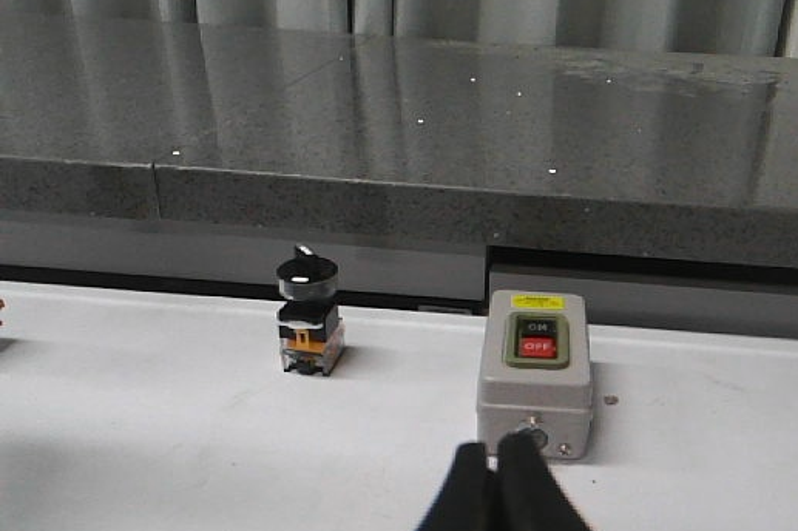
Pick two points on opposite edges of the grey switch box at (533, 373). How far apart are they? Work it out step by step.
Physical span ≈ 5.5 cm
Edge pixels: (480, 371), (589, 377)
Apparent span = sqrt((589 - 480)^2 + (377 - 371)^2) = 109 px
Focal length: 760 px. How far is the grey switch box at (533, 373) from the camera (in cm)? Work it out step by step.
Depth = focal length * physical span / apparent span = 760 * 5.5 / 109 = 38.3 cm
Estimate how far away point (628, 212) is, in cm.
48.7
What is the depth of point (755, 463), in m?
0.406
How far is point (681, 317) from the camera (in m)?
0.533
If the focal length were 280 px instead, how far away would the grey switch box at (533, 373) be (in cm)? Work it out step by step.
Depth = focal length * physical span / apparent span = 280 * 5.5 / 109 = 14.1 cm
